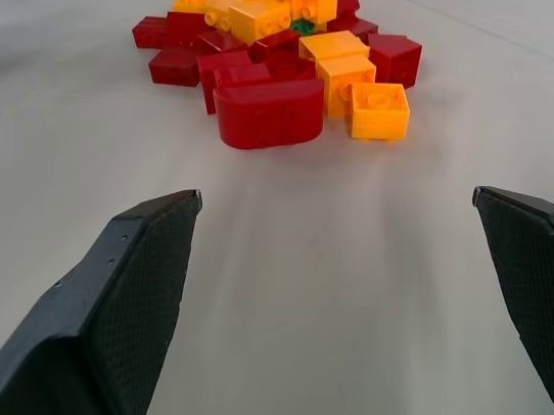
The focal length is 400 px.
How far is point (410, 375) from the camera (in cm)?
13.3
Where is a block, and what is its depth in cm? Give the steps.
Position in the image: (380, 105)
Endpoints: (353, 111), (409, 111)
Apparent span = 409 - 353 = 56 px
Actual span ≈ 3.0 cm
Distance = focal length × actual span / apparent span = 400 × 3.0 / 56 = 21.4 cm
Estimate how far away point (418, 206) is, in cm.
19.0
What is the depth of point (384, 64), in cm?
24.1
